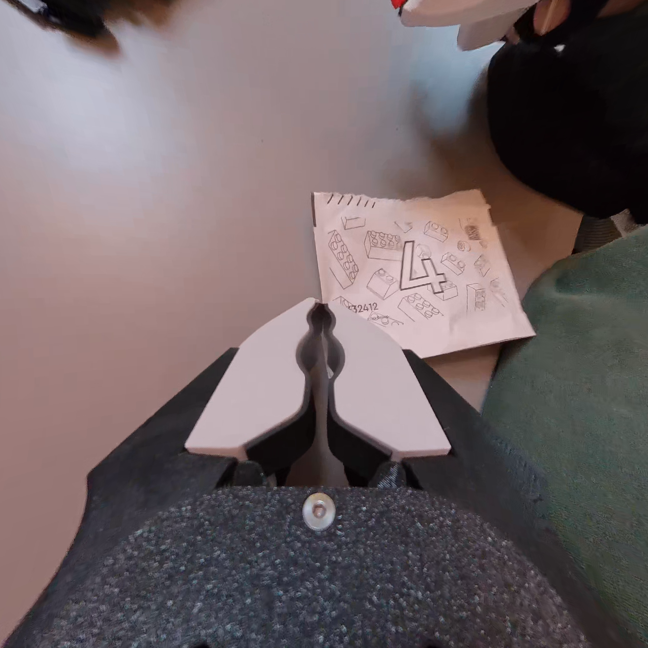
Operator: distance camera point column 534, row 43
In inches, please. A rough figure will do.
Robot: 5 inches
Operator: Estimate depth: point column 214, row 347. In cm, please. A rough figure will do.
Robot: 13 centimeters
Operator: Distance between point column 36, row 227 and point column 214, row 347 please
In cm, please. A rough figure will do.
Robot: 8 centimeters
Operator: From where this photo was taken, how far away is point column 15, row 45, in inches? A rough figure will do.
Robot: 4 inches
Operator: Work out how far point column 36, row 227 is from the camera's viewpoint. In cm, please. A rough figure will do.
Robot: 11 centimeters
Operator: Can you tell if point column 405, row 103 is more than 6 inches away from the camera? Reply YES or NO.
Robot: YES
